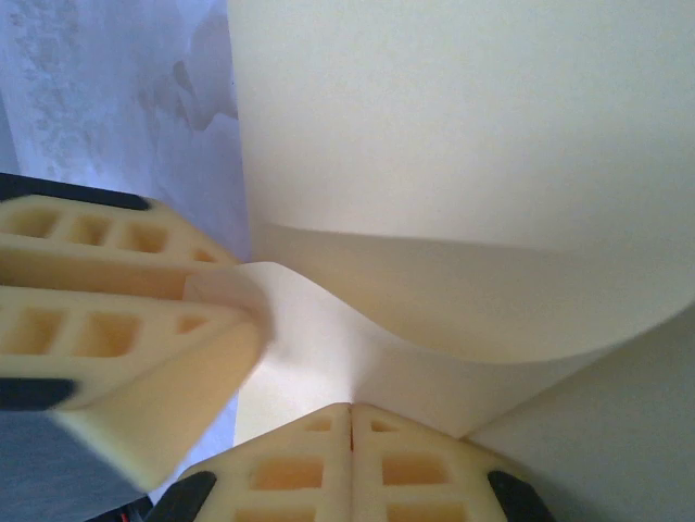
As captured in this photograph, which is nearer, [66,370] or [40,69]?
[66,370]

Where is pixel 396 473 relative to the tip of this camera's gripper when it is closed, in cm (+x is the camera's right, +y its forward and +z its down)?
(0.8, -2.1, 0.0)

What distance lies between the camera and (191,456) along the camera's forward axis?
0.196m

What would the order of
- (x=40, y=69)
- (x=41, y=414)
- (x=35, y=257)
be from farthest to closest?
(x=40, y=69) > (x=35, y=257) > (x=41, y=414)

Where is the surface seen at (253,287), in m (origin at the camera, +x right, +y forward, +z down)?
(-0.023, 0.104, 0.005)

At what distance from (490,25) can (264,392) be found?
0.105m

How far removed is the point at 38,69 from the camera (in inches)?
11.26

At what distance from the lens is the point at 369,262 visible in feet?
0.270

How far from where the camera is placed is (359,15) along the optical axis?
7.1 centimetres

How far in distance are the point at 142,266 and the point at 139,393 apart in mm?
32

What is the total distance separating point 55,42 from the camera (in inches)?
9.19

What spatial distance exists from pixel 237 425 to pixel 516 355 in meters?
0.109

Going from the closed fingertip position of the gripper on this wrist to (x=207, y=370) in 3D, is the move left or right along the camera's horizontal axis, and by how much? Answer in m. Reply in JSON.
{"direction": "left", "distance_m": 0.029}

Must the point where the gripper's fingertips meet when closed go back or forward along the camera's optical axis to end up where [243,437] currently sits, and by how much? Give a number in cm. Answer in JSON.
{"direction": "forward", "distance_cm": 4.8}

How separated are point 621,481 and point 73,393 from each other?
0.081m

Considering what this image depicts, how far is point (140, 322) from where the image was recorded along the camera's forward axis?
8.3cm

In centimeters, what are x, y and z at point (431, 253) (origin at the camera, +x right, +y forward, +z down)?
(1.4, 7.1, -0.2)

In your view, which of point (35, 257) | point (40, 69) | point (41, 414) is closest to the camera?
point (41, 414)

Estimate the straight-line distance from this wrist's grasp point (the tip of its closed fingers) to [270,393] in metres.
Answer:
0.035

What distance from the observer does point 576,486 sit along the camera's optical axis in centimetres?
6.0

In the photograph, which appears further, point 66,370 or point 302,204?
point 302,204

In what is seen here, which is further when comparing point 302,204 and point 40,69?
point 40,69

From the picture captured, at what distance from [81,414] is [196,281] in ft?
0.127

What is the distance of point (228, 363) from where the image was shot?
0.299ft

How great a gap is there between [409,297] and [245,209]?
0.057m

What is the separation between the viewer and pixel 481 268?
0.064 meters

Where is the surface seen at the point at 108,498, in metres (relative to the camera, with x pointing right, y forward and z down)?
(-0.049, 0.087, 0.048)
